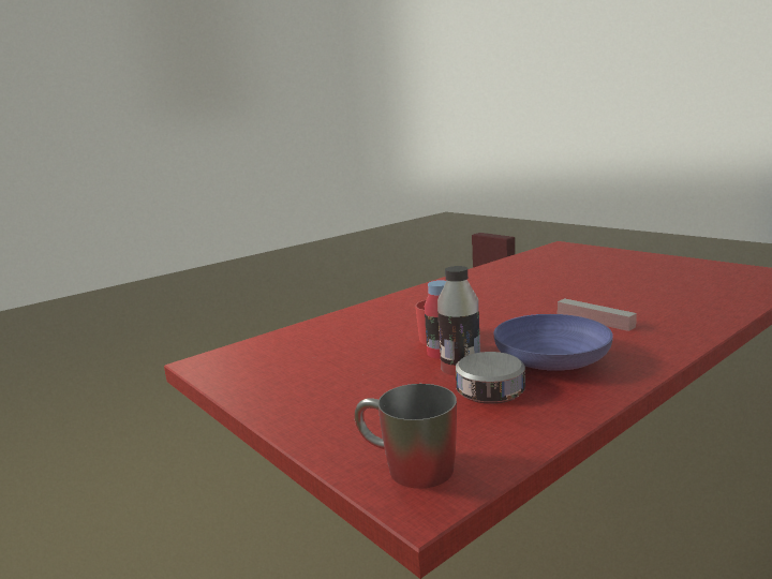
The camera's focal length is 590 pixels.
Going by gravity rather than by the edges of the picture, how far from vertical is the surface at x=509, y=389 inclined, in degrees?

Approx. 0 deg.

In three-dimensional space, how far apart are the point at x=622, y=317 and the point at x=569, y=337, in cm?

Approx. 11 centimetres.

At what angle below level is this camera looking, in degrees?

Approx. 16 deg.

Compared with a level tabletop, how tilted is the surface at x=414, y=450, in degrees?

Approx. 86 deg.

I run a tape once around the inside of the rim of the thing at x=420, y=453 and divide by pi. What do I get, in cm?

Approx. 7 centimetres.

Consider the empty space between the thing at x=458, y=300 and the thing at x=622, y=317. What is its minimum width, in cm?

Approx. 23 centimetres.

